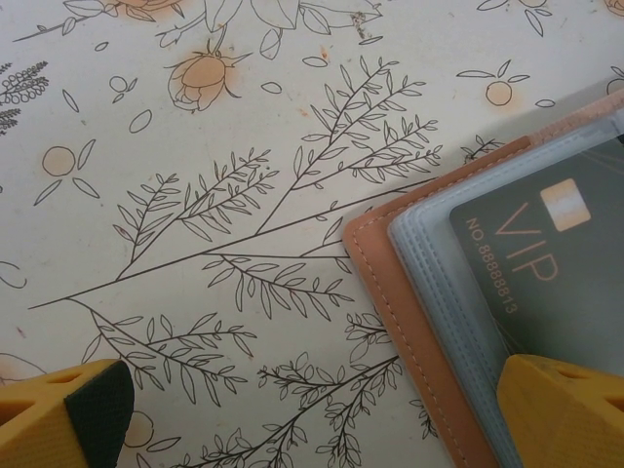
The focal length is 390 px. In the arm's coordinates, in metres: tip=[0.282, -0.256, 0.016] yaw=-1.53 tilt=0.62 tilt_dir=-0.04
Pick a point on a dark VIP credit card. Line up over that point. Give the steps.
Dark VIP credit card: at (546, 263)
Going straight down, the gripper lands at: (313, 369)
Error right in the image ≈ 0.056 m
Error up in the image ≈ 0.026 m
Image right, in the arm's axes = (cos(yaw), sin(yaw)) = (cos(-1.53), sin(-1.53)) = (0.041, -0.999)
Image up, in the arm's axes = (-sin(yaw), cos(yaw)) = (0.999, 0.041)
Move = error right × image right + error up × image up = 0.056 × (0.041, -0.999) + 0.026 × (0.999, 0.041) = (0.028, -0.055) m
New position = tip + move = (0.282, -0.256) + (0.028, -0.055) = (0.310, -0.311) m
Distance to move = √(0.028² + (-0.055)²) = 0.062 m
Already lined up (within 0.02 m)? 0.062 ≥ 0.02, so no
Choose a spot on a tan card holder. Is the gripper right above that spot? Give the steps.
Tan card holder: at (390, 292)
Going straight down, the gripper lands at: (313, 369)
Error right in the image ≈ 0.021 m
Error up in the image ≈ 0.020 m
Image right, in the arm's axes = (cos(yaw), sin(yaw)) = (cos(-1.53), sin(-1.53)) = (0.041, -0.999)
Image up, in the arm's axes = (-sin(yaw), cos(yaw)) = (0.999, 0.041)
Move = error right × image right + error up × image up = 0.021 × (0.041, -0.999) + 0.020 × (0.999, 0.041) = (0.021, -0.020) m
New position = tip + move = (0.282, -0.256) + (0.021, -0.020) = (0.303, -0.276) m
Distance to move = √(0.021² + (-0.020)²) = 0.029 m
Lined up (within 0.02 m)? 0.029 ≥ 0.02, so no
